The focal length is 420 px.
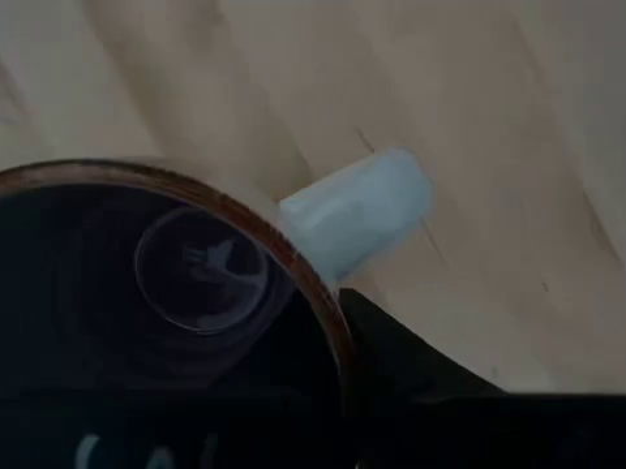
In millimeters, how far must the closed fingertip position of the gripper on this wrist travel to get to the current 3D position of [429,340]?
91

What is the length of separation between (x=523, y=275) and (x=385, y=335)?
12.6 cm

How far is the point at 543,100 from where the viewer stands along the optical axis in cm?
17.0

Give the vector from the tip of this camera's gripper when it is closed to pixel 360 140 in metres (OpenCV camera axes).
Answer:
(0.014, -0.059, 0.064)

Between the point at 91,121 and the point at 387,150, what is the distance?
125 mm

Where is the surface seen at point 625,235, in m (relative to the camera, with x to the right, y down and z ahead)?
(0.127, 0.000, 0.177)

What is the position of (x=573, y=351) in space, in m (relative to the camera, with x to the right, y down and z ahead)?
(0.111, 0.050, 0.183)

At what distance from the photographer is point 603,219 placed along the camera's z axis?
17.6 cm

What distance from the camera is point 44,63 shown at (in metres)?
0.172

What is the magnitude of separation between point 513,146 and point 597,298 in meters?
0.074

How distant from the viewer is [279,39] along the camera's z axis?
0.555 ft

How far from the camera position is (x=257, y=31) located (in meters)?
0.169

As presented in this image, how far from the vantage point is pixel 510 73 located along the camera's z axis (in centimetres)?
16.9

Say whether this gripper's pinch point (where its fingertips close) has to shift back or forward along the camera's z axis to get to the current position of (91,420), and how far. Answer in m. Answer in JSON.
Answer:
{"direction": "back", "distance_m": 0.077}

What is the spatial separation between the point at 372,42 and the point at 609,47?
3.59 inches

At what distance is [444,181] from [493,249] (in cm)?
3.5

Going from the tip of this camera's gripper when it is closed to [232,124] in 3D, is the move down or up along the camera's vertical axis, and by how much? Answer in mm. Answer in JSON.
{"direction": "up", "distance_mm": 66}

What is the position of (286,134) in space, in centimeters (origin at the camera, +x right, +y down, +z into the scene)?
(-1.1, -4.1, 17.4)

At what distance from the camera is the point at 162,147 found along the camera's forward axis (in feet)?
0.576

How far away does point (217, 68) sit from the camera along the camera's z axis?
0.171m

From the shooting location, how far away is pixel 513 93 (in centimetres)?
17.0

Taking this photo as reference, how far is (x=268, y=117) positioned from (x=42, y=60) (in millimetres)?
99
